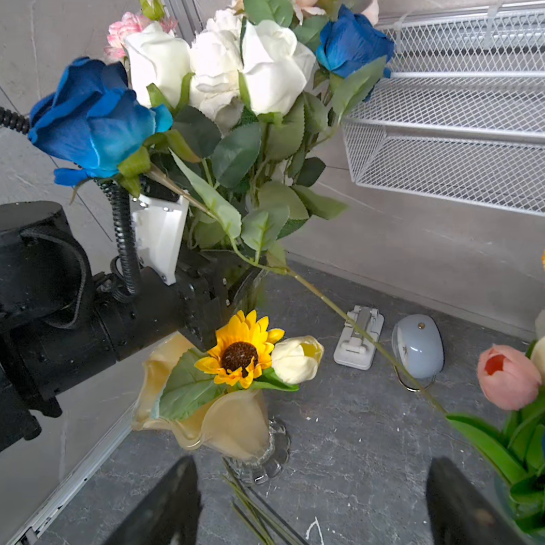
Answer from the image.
### in the picture, is the cream ruffled vase at column 217, row 424 down or up relative to the tall bouquet at column 248, row 140?
down

### Should the gripper move up or down in the image if it needs to get closer to the deep blue rose at column 92, row 118?
up

### Is the pink tulip at column 506, row 377 farther than 200 millimeters from the gripper's fingertips by straight-line distance? True or false?
false

